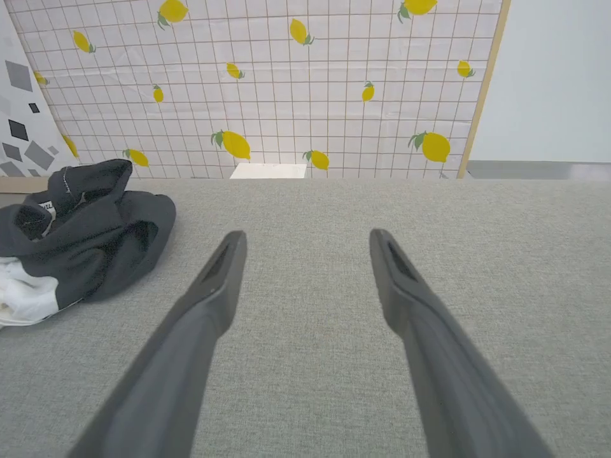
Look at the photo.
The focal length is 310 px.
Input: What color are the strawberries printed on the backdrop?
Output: The printed fruits are not strawberries but yellow lemons with green leaves.
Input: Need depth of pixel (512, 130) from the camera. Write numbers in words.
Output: thirty-nine inches
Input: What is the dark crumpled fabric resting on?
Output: The dark crumpled fabric is resting on the grey textured surface.
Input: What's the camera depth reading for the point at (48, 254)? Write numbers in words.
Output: ten inches
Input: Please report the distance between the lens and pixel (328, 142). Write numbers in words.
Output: thirty-five inches
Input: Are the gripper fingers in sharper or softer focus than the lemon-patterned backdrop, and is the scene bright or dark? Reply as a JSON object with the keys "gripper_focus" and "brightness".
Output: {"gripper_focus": "softer", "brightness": "bright"}
